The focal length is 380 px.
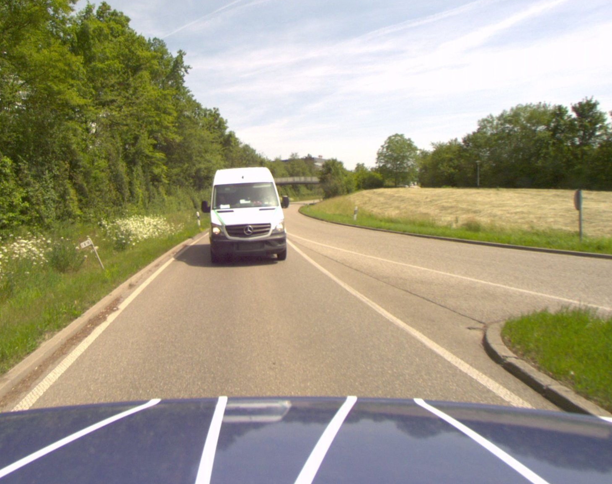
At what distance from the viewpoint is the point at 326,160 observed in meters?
78.9

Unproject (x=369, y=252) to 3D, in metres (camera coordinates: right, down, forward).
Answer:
(1.73, 0.29, 12.25)

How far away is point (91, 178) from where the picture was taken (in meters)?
15.2

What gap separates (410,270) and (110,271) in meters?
6.98

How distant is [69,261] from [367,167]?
7238cm

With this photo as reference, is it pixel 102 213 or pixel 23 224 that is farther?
pixel 102 213

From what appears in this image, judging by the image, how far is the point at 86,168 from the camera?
14595 mm

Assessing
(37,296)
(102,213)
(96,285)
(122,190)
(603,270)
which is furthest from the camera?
(122,190)

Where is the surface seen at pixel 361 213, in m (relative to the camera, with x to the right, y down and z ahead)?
(3.63, -2.14, 29.38)

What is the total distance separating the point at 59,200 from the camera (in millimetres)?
12779

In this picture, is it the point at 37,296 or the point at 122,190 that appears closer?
the point at 37,296

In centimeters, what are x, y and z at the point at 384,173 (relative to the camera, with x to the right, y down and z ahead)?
(1415, -1341, 7809)

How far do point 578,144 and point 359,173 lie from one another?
35.8 meters

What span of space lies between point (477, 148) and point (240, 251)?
7086cm

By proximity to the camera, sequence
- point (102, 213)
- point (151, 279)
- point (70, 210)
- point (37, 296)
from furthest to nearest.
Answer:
point (102, 213) > point (70, 210) > point (151, 279) > point (37, 296)

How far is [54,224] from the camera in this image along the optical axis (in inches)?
473

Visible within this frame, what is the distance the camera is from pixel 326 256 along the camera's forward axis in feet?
37.8

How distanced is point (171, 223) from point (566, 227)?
1942cm

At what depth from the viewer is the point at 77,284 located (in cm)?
737

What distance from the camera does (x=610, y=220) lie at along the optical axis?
18.3 meters

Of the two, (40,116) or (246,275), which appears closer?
(246,275)

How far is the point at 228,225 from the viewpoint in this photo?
9041 millimetres

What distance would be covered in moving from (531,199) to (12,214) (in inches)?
1175
